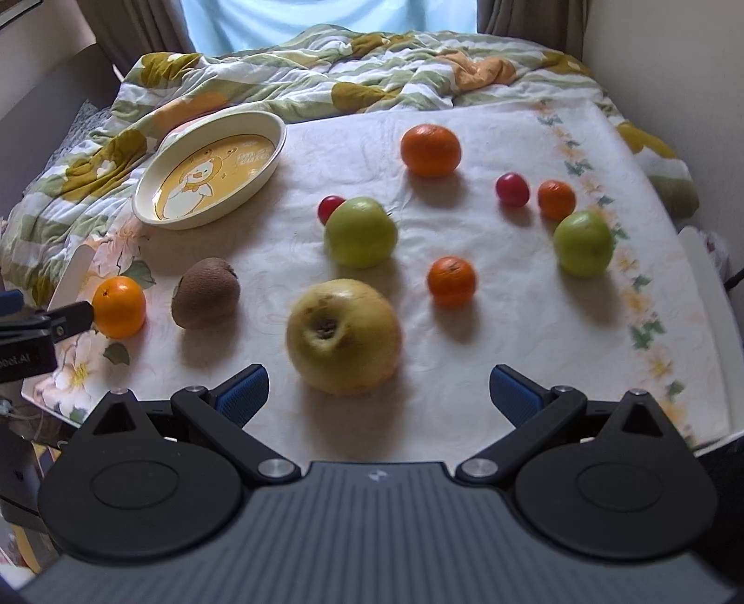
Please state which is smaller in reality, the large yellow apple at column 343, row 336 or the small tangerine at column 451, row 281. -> the small tangerine
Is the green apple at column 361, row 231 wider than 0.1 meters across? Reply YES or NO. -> NO
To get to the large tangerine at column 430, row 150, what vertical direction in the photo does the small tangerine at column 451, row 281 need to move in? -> up
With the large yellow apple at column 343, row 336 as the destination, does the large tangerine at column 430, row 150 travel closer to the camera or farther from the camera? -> closer
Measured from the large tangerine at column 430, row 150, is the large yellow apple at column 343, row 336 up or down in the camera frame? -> down
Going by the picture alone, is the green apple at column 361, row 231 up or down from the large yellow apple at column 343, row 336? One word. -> up
